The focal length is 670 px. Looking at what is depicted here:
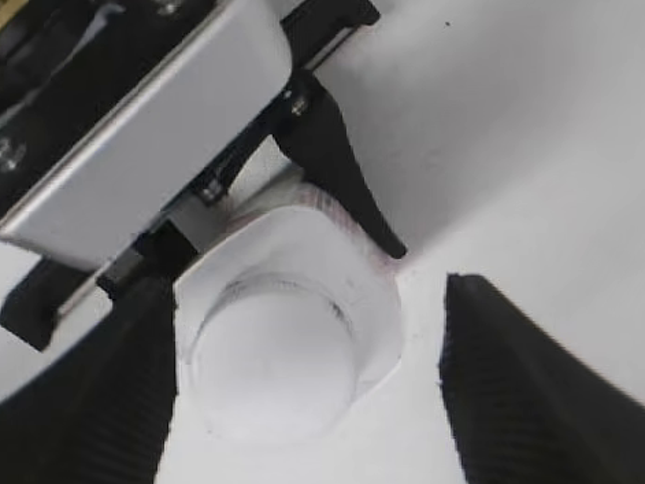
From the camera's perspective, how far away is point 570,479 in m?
0.071

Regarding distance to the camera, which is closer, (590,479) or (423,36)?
(590,479)

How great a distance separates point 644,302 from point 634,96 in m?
0.080

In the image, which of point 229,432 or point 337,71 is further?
point 337,71

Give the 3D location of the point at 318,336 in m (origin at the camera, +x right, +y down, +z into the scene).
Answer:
(-0.001, 0.021, 0.152)

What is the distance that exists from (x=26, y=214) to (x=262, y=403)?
65mm

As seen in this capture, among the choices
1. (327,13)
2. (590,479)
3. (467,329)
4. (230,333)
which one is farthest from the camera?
(327,13)

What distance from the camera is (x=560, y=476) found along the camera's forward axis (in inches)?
2.89

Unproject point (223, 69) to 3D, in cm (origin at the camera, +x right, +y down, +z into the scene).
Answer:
(-2.0, -3.4, 13.0)

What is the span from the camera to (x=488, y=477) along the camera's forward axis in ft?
0.332

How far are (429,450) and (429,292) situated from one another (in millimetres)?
68

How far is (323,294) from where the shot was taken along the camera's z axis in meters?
0.160

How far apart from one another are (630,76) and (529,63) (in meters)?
0.037

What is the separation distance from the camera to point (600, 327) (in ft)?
0.889

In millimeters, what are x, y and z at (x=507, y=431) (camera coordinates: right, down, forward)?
(24, 25, 92)

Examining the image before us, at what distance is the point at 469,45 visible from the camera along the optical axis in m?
0.251

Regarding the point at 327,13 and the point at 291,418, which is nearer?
the point at 291,418

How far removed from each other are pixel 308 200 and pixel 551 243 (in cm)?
12.2

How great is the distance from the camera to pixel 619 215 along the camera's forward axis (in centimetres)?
26.0

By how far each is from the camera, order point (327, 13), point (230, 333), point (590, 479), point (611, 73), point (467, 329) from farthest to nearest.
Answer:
point (611, 73), point (327, 13), point (230, 333), point (467, 329), point (590, 479)

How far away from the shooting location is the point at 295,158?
0.209 meters

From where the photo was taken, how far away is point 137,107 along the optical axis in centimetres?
12.8
